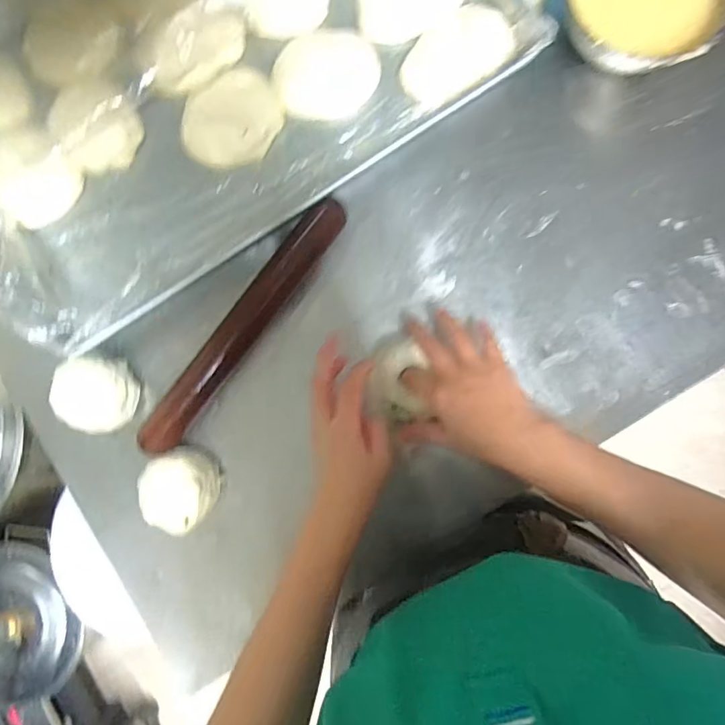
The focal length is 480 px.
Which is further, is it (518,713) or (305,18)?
(305,18)

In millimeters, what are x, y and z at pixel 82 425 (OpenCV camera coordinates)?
(-290, 66, 498)

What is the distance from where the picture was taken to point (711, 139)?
0.52 meters

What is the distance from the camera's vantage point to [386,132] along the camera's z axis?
1.711ft

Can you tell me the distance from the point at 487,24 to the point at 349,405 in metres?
0.44

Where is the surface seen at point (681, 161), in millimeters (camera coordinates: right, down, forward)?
(344, -217, 519)

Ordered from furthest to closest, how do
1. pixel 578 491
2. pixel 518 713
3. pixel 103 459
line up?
pixel 103 459 > pixel 578 491 > pixel 518 713

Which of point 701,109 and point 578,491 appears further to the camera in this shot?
point 701,109

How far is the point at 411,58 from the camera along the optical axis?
0.53 m

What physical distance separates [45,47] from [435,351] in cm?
54.5

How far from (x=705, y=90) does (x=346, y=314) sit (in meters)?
0.47

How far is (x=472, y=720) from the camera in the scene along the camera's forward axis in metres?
0.20

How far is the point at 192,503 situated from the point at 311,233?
0.30m

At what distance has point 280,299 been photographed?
516mm

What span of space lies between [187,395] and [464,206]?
0.36m

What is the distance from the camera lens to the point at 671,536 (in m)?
0.34

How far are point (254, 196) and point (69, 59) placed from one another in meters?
0.26

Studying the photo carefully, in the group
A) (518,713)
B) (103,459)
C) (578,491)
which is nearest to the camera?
(518,713)

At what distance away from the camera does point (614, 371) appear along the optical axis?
512 mm

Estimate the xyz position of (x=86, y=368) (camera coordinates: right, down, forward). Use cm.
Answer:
(-28.0, 0.6, 48.9)

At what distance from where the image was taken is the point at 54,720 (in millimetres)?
1158

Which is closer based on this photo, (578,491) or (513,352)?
(578,491)

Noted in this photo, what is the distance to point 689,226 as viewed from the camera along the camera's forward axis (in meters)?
0.52
